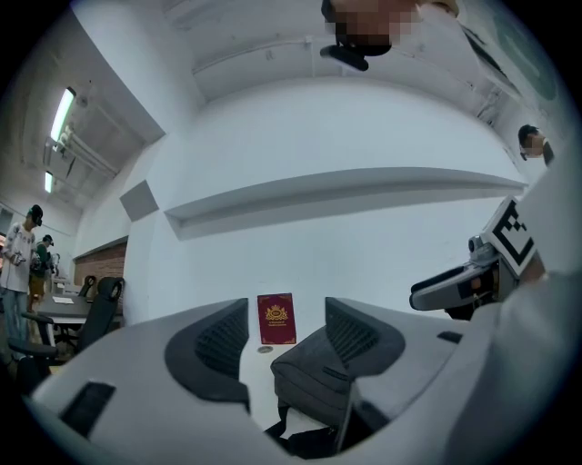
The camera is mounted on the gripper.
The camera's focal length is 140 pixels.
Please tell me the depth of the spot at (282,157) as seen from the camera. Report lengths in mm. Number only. 686
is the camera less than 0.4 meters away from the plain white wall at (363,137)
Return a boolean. False
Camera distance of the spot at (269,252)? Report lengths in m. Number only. 0.688
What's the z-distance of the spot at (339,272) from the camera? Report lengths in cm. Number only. 61.4
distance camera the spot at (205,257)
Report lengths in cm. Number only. 72.3
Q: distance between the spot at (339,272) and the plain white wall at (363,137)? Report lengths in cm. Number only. 80.4
